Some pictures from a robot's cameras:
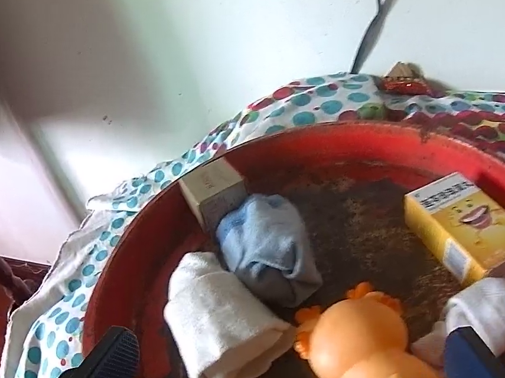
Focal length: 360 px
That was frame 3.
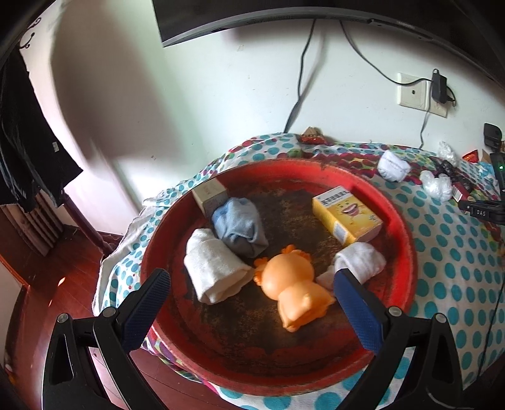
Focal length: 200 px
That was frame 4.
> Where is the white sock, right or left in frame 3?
Right
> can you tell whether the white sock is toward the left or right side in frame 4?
Right
